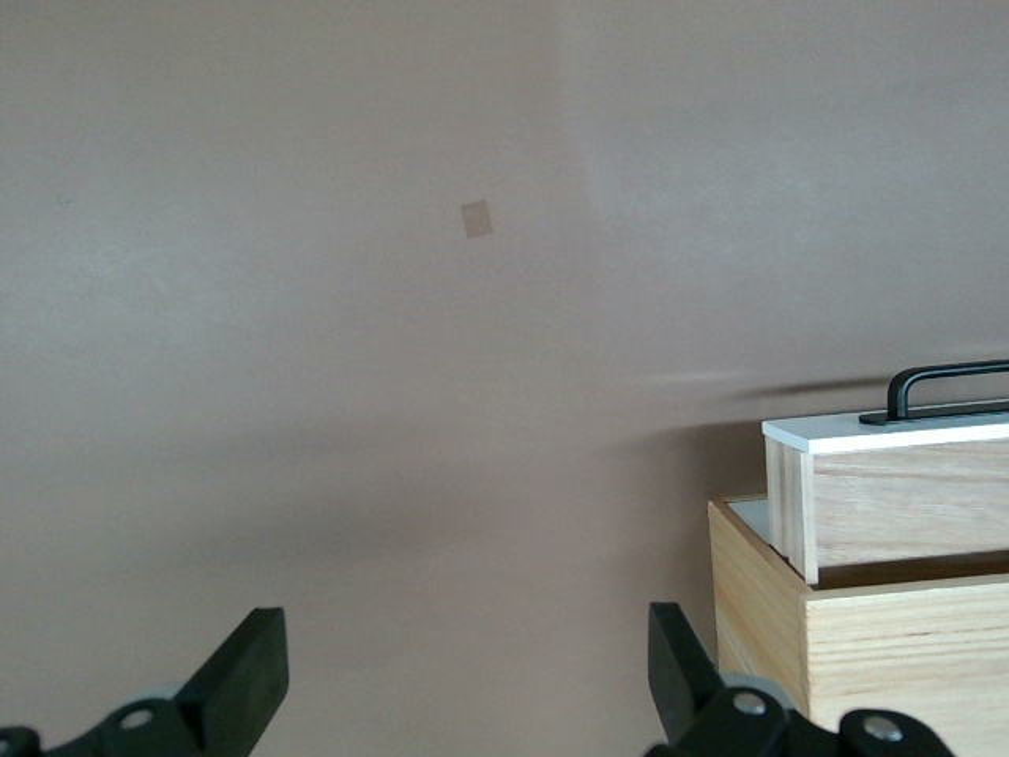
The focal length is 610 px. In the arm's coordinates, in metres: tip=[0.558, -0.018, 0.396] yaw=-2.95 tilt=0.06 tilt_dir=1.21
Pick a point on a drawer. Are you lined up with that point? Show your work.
Drawer: pixel (891, 489)
Where the gripper would land: (511, 392)
Error right in the picture ≈ 0.266 m
Error up in the picture ≈ -0.052 m
Picture right, in the arm's axes = (cos(yaw), sin(yaw)) = (cos(-2.95), sin(-2.95)) = (-0.982, -0.190)
Picture up, in the arm's axes = (-sin(yaw), cos(yaw)) = (0.190, -0.982)
Move = error right × picture right + error up × picture up = 0.266 × (-0.982, -0.190) + (-0.052) × (0.190, -0.982) = (-0.271, 0.001) m
Goal = tip + move = (0.558, -0.018) + (-0.271, 0.001) = (0.287, -0.017) m
Distance to move = √((-0.271)² + 0.001²) = 0.271 m
Lined up (within 0.02 m)? 0.271 ≥ 0.02, so no
